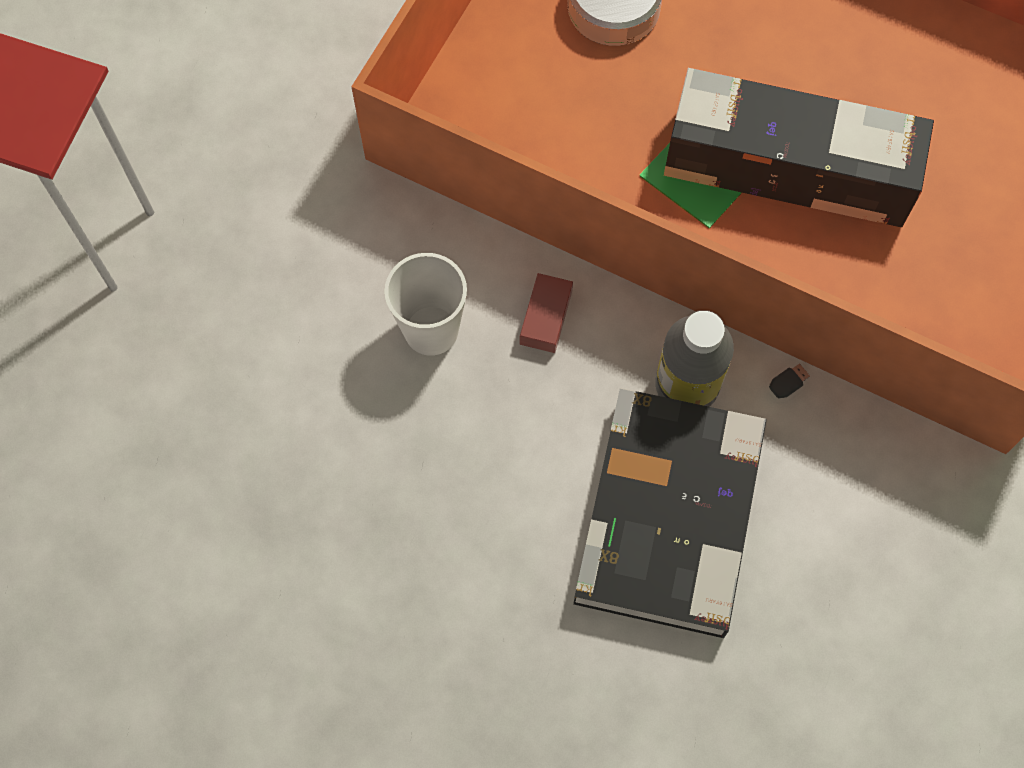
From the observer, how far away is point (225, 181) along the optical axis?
1.301 metres

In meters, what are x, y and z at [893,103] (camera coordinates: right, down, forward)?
(0.341, -0.251, 1.323)

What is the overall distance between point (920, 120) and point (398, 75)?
44.2cm

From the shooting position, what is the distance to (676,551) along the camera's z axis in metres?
1.154

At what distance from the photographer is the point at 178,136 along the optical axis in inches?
51.84

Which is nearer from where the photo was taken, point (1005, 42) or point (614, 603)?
point (614, 603)

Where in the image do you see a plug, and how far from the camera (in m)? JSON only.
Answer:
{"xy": [788, 381], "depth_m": 1.224}

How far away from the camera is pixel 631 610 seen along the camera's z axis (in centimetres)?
115.1

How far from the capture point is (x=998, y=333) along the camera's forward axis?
124.5cm

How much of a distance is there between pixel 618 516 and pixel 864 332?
238 mm

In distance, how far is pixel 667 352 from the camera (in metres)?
1.153

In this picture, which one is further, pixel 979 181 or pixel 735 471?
pixel 979 181

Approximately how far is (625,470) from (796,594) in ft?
0.547

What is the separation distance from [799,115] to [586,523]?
385 millimetres

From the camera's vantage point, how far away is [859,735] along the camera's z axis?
44.61 inches

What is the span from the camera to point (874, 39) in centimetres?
134.6

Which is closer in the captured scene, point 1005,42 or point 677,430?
point 677,430

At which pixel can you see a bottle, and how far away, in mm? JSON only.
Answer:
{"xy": [695, 359], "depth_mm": 1136}

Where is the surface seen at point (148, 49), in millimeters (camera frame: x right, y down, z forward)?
(-331, -305, 1348)
